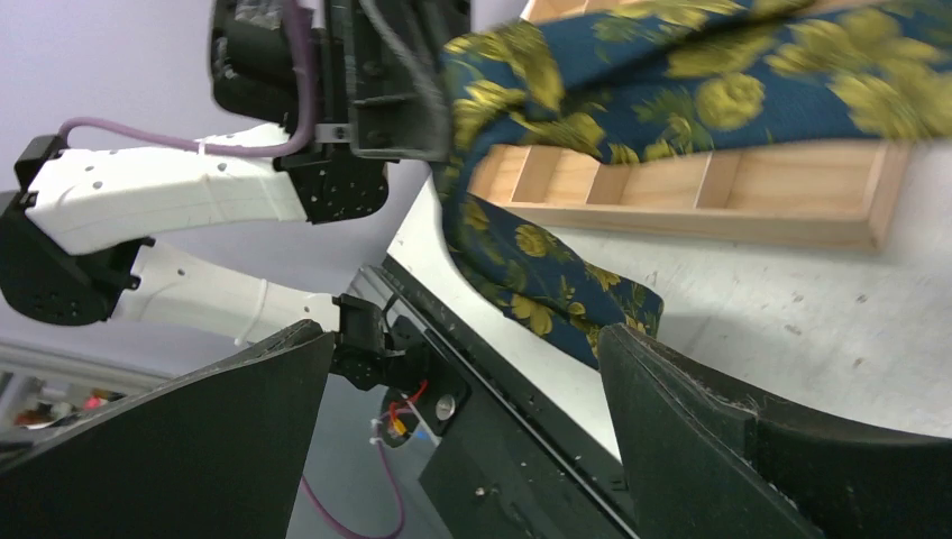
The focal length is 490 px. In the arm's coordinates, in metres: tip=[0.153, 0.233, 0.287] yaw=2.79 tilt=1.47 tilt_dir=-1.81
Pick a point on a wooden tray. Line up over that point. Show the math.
Wooden tray: pixel (792, 193)
Going straight down, the gripper lands at: (782, 451)
Offset right in the picture ≈ 0.063 m
Offset up in the picture ≈ 0.180 m
Picture right, in the arm's axes = (cos(yaw), sin(yaw)) = (cos(2.79), sin(2.79)) = (-0.939, 0.344)
Picture up, in the arm's axes = (-sin(yaw), cos(yaw)) = (-0.344, -0.939)
Move = offset right × picture right + offset up × picture up = 0.063 × (-0.939, 0.344) + 0.180 × (-0.344, -0.939) = (-0.121, -0.147) m
Target = tip + move = (0.153, 0.233) + (-0.121, -0.147) = (0.032, 0.086) m
Length of the move = √((-0.121)² + (-0.147)²) = 0.190 m
Lined up before the move (within 0.02 m)? 0.190 ≥ 0.02, so no
